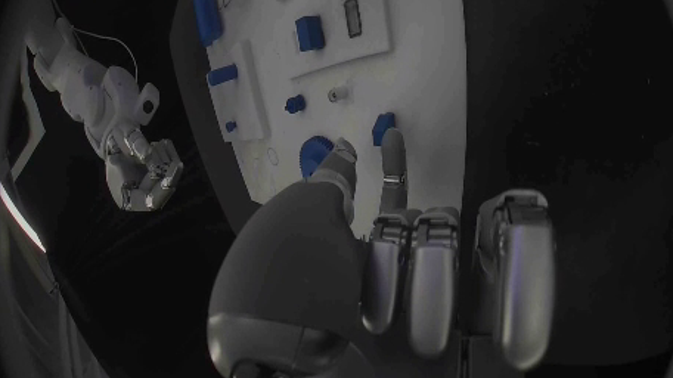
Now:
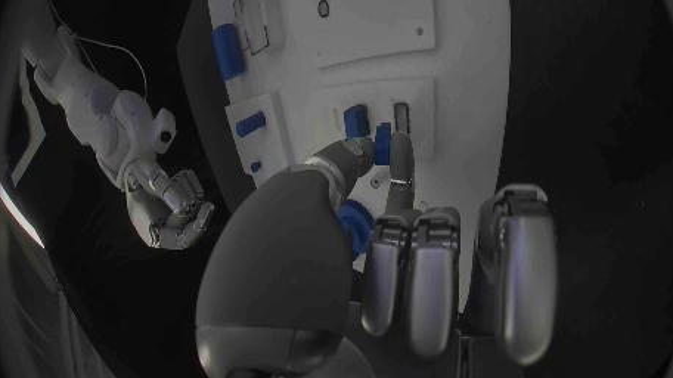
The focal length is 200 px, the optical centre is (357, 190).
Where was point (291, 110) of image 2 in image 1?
[260, 54]
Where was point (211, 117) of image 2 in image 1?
[198, 97]
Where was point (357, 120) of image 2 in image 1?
[308, 24]
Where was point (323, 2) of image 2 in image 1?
out of view
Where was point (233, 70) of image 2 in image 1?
[211, 31]
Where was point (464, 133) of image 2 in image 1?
[418, 13]
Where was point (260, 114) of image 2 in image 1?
[233, 66]
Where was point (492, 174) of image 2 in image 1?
[458, 52]
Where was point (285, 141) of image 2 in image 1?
[255, 88]
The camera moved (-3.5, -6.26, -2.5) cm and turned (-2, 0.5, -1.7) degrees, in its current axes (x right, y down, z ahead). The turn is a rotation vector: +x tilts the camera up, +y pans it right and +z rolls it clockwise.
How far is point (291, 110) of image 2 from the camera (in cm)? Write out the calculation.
Match in image 1: (260, 54)
Lens distortion: too large to triangulate
Depth by eye ≈ 21.6 cm
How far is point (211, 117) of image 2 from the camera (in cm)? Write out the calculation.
Match in image 1: (198, 97)
Lens distortion: too large to triangulate
Depth by eye ≈ 37.2 cm
